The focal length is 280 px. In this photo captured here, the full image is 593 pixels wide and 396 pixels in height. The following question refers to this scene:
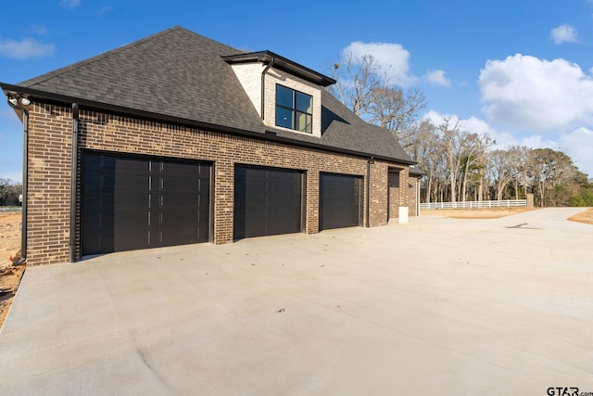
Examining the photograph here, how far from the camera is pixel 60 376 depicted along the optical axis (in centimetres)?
231

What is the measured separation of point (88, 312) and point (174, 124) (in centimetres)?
518

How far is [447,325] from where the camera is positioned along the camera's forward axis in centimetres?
326

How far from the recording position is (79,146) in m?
6.08

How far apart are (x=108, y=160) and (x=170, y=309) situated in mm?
4729

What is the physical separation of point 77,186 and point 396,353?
273 inches

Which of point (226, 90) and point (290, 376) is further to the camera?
point (226, 90)

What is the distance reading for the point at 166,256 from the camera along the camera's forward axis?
6508mm

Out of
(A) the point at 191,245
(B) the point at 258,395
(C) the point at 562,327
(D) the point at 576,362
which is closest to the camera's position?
(B) the point at 258,395

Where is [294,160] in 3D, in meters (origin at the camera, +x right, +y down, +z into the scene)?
(-0.09, -1.38, 10.23)

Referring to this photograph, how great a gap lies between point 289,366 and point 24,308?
367cm

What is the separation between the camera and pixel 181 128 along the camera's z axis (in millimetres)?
7457

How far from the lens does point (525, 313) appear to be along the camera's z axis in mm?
3588

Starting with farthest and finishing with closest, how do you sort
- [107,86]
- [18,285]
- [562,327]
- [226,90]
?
[226,90] > [107,86] > [18,285] > [562,327]

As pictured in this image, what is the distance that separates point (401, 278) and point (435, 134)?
41928mm

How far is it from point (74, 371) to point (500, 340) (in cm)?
411

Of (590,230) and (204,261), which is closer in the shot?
(204,261)

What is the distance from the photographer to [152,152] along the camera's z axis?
7020 millimetres

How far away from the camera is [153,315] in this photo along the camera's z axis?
3439mm

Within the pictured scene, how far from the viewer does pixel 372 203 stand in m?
13.6

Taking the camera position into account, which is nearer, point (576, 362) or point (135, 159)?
point (576, 362)

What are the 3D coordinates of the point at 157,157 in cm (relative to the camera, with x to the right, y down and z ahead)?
(-366, -107, 721)

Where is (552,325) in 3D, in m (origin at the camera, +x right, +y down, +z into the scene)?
(3.05, 1.51, 3.27)
